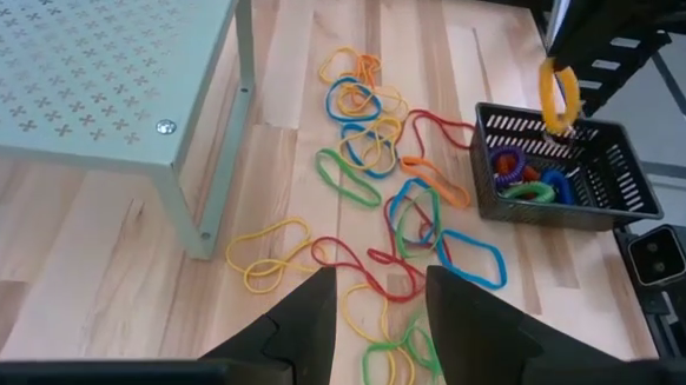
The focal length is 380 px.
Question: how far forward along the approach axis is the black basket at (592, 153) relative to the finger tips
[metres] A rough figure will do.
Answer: 0.29 metres

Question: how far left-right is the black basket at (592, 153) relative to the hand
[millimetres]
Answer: 240 millimetres right

